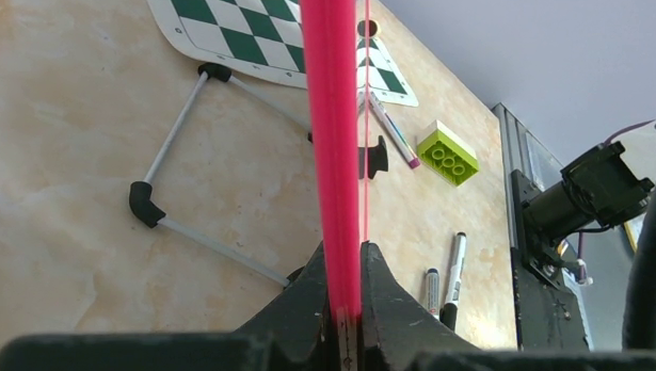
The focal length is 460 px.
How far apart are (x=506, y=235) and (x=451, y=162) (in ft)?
0.368

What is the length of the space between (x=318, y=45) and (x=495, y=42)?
801 mm

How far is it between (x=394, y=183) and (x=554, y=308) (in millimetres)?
235

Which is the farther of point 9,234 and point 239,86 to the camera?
point 239,86

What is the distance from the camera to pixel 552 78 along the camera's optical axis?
78.2 cm

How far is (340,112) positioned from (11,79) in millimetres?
250

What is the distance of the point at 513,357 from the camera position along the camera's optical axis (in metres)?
0.033

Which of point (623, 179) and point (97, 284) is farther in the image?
point (623, 179)

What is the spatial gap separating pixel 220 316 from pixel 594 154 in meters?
0.442

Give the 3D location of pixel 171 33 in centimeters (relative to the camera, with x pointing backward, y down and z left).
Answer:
(-34.5, -11.2, 11.5)

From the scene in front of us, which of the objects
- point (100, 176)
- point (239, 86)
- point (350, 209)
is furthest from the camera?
point (239, 86)

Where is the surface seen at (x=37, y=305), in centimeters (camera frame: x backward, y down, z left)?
(-19.3, 5.0, 11.9)

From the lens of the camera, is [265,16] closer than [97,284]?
No

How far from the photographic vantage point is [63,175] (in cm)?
23.1

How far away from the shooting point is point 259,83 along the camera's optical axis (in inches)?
15.02

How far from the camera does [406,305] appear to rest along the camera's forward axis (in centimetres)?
9.7

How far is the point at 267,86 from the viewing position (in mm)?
386

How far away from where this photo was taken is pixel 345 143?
2.57 inches

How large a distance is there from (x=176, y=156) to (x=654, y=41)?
77.8 centimetres

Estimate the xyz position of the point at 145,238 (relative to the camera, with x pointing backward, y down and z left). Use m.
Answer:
(-0.240, 0.027, 0.093)

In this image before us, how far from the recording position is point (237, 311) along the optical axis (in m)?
0.249

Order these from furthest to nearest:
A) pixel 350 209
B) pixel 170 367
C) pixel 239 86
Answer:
pixel 239 86
pixel 350 209
pixel 170 367

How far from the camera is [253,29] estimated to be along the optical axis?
0.423m
